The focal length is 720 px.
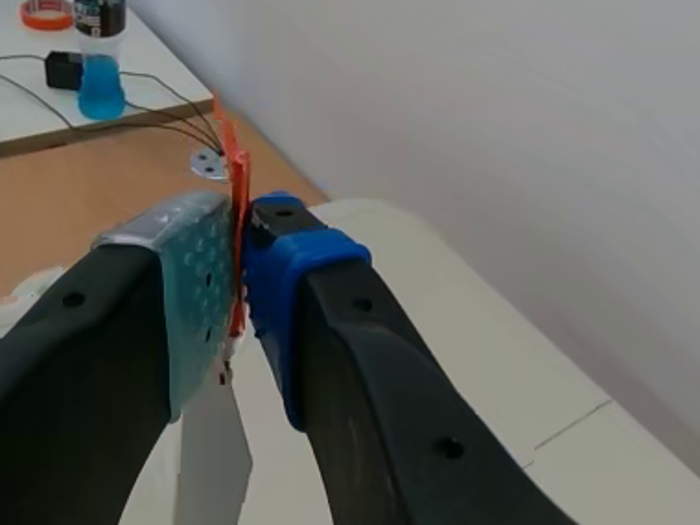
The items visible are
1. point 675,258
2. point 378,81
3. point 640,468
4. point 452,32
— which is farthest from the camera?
point 378,81

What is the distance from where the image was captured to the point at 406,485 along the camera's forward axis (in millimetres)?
62

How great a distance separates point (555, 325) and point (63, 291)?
2.308 feet

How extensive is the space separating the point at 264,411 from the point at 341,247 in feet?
1.267

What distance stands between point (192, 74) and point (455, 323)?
77.8 cm

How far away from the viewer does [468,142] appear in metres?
0.759

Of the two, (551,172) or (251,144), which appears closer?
(551,172)

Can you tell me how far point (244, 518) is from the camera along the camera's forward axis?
42.3 centimetres

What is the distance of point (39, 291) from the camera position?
505 mm

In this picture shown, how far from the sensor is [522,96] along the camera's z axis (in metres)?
0.685

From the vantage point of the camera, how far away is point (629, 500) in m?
0.479

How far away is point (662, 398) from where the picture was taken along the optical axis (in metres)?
0.675

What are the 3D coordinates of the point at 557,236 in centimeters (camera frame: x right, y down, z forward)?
(19.9, -2.6, 70.8)

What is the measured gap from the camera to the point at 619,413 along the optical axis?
20.78 inches

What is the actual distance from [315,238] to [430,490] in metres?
0.052

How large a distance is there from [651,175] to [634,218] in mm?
43

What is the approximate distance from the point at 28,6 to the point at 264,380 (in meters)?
1.019

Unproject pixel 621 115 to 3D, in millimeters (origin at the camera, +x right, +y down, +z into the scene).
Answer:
(229, -125, 612)

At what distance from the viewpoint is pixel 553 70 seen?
0.650 metres

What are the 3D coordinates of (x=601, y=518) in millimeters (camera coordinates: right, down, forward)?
(154, 157, 465)

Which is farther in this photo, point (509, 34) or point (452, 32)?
point (452, 32)

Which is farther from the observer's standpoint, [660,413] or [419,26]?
[419,26]

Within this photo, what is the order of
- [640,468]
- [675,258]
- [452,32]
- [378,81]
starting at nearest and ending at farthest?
[640,468]
[675,258]
[452,32]
[378,81]
